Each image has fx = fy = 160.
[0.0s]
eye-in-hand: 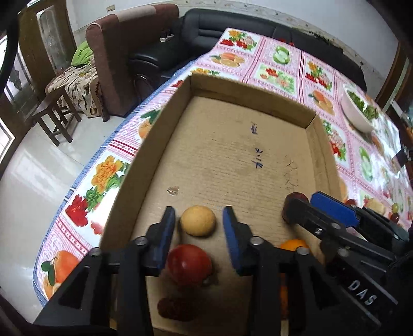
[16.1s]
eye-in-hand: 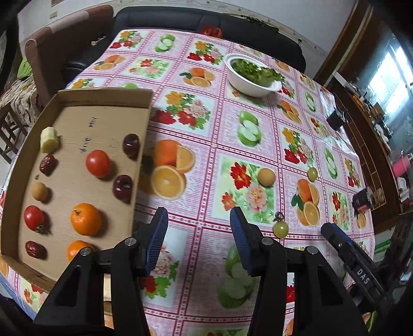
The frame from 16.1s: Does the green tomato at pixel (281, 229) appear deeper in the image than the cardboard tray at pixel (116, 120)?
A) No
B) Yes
A

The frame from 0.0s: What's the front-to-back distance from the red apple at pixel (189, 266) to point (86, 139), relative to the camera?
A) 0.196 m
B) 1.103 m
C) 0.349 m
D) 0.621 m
B

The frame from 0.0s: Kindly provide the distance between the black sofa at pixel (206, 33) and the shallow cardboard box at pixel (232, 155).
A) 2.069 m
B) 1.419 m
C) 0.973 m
B

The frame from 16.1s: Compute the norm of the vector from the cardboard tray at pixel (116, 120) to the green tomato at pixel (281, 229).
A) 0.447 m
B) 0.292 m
B

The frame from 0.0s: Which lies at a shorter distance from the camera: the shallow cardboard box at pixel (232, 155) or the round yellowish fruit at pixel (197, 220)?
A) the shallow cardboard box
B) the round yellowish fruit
B

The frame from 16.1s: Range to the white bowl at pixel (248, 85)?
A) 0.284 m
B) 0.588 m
A

